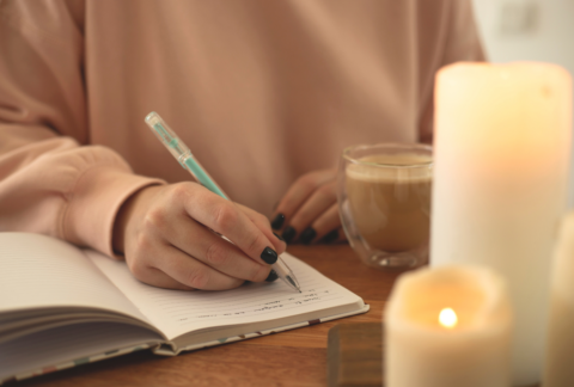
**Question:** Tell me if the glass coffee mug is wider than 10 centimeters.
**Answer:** no

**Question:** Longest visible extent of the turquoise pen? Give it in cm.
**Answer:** 15.1 centimeters

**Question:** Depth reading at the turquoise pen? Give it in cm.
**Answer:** 47.6 centimeters

